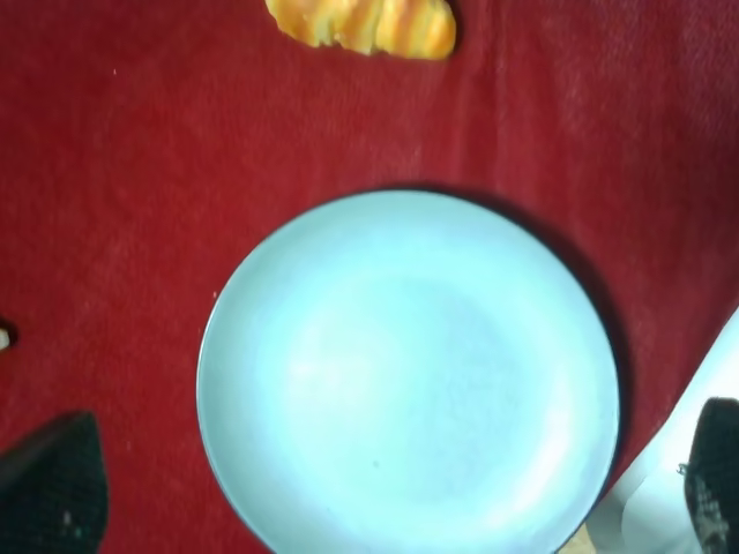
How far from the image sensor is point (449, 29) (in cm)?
35.8

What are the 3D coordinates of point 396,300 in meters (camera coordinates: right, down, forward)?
(0.015, 0.015, 0.380)

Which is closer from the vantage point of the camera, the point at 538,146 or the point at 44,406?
the point at 538,146

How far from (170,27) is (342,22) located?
104mm

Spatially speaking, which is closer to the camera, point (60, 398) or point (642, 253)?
point (642, 253)

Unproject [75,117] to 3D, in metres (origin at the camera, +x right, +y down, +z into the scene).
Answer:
(-0.168, -0.090, 0.406)

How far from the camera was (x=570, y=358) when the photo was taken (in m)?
0.364

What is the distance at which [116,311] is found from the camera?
0.410 metres

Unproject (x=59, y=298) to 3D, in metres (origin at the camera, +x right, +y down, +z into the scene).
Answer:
(-0.181, 0.014, 0.416)

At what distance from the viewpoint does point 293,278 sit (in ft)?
1.249

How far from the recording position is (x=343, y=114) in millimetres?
381

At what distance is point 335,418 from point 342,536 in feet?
0.214

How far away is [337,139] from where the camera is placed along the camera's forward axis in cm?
38.2

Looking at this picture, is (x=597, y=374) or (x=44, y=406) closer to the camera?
(x=597, y=374)

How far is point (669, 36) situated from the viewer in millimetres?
352

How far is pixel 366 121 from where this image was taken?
0.379 m

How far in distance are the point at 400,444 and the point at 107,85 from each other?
26.0cm

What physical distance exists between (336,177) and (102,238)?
5.61 inches

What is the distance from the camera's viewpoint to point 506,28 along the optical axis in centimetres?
36.4

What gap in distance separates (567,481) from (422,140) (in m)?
0.195

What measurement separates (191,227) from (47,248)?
0.089 meters
